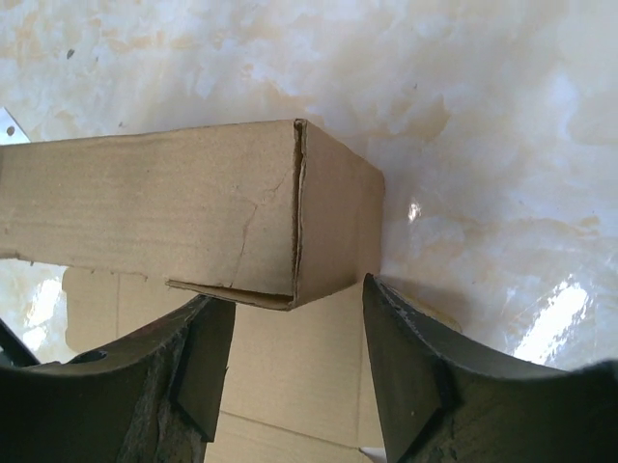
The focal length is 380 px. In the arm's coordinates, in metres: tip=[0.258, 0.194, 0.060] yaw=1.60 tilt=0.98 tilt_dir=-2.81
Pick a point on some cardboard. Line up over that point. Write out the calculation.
Cardboard: pixel (258, 214)
Spot straight below the gripper: (299, 285)
Offset right in the picture ≈ 0.009 m, ignoring height (the point only appears left of the landing spot because of the viewpoint)
Offset up in the picture ≈ 0.024 m
Picture right, in the arm's axes = (cos(yaw), sin(yaw)) = (cos(1.60), sin(1.60)) = (-0.029, 1.000)
Picture up, in the arm's axes = (-sin(yaw), cos(yaw)) = (-1.000, -0.029)
Move = offset right × picture right + offset up × picture up = 0.009 × (-0.029, 1.000) + 0.024 × (-1.000, -0.029) = (-0.024, 0.008) m
Goal = tip + move = (0.258, 0.194) + (-0.024, 0.008) = (0.234, 0.202) m
Length of the move = √((-0.024)² + 0.008²) = 0.025 m
Lined up before the move (within 0.02 m)? 0.025 ≥ 0.02, so no
